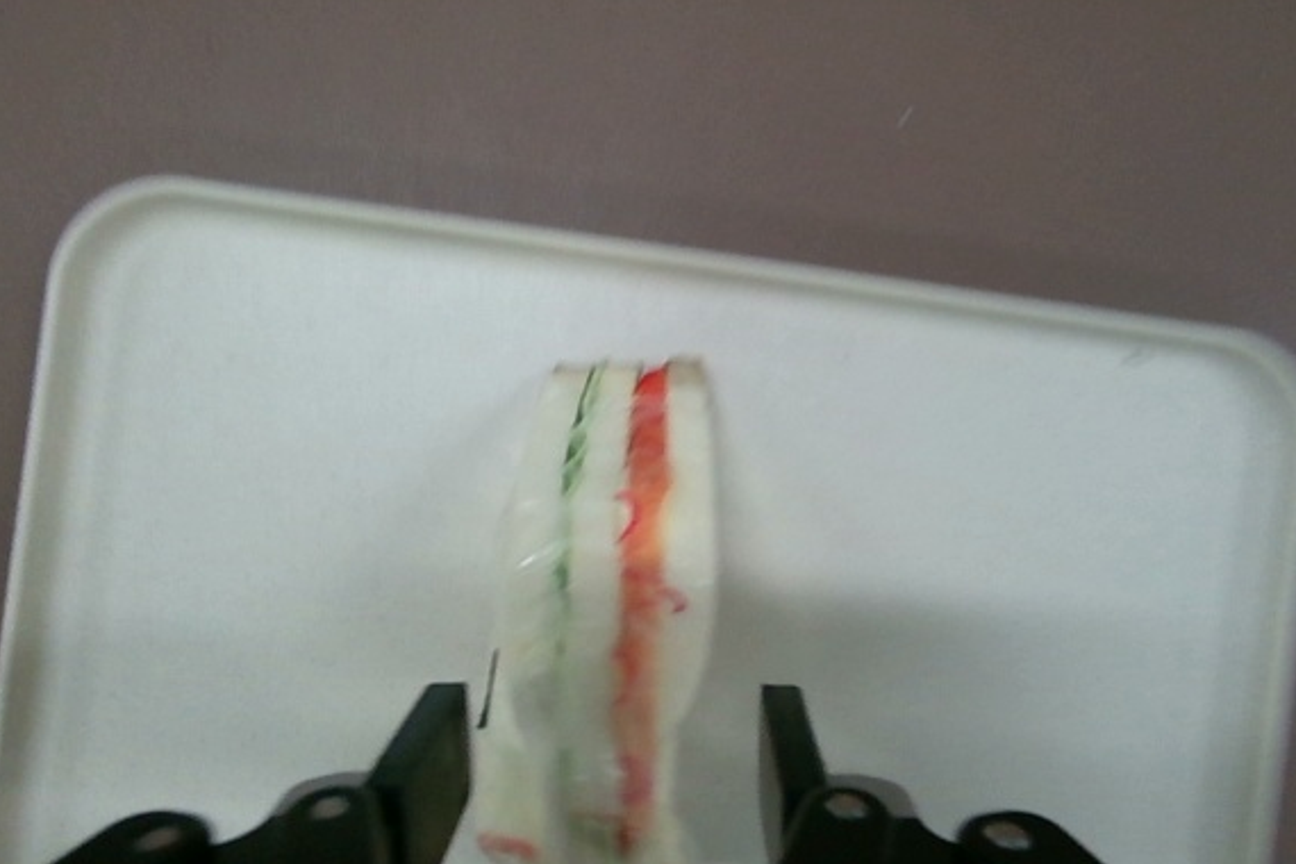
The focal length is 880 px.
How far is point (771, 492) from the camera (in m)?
0.26
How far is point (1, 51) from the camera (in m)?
0.26
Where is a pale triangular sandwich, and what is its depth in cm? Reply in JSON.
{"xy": [599, 646], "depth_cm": 20.1}
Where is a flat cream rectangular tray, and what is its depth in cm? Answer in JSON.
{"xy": [1019, 567], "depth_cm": 26.8}
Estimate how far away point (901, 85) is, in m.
0.27
